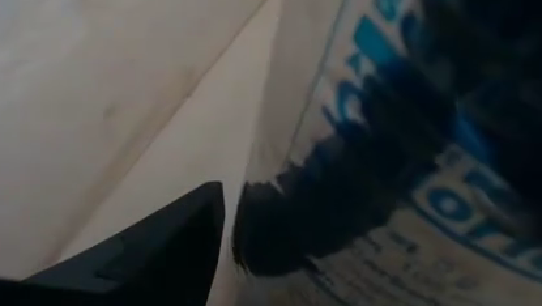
3D distance between point (235, 96) and point (153, 162) = 1.6 inches.
3D distance between point (178, 51) and point (76, 107) = 1.7 inches.
3D distance between point (47, 230) and point (242, 118) = 2.8 inches.
depth of point (235, 96) = 6.4 inches.
point (178, 51) or point (47, 230) farther away = Point (178, 51).
